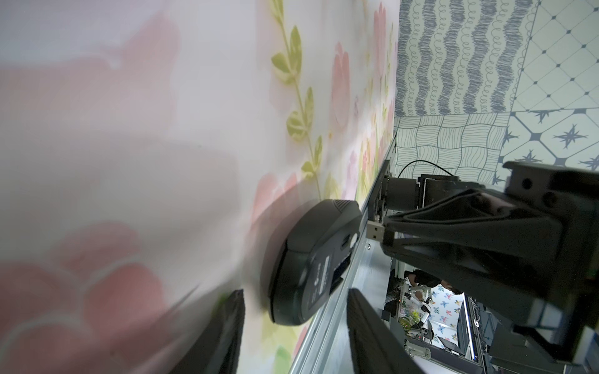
Is the gap between the camera and the spot at pixel (140, 291) smaller than 40 mm? (Y/N) N.
Please compute the straight-line distance between the spot at pixel (315, 64) and the spot at pixel (140, 291). Roughly 149 mm.
Estimate, in the real 3D scene, the distance from the spot at pixel (145, 297) to the spot at pixel (309, 143). Roughly 118 mm.
need distance the spot at pixel (408, 174) to the spot at pixel (237, 155) Roughly 758 mm.
